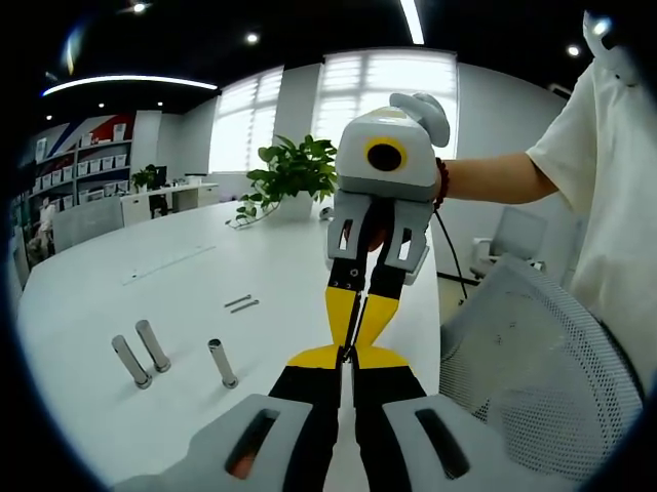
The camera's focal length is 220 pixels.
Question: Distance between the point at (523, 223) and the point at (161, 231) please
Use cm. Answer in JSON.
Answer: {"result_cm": 252.3}

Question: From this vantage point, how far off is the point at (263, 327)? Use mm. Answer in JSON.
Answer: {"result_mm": 280}

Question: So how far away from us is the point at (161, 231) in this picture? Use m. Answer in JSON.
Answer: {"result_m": 0.602}

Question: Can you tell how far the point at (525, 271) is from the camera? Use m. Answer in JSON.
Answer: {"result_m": 0.221}

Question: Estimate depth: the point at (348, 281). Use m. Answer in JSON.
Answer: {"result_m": 0.143}

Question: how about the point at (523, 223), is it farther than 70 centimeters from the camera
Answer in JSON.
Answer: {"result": true}

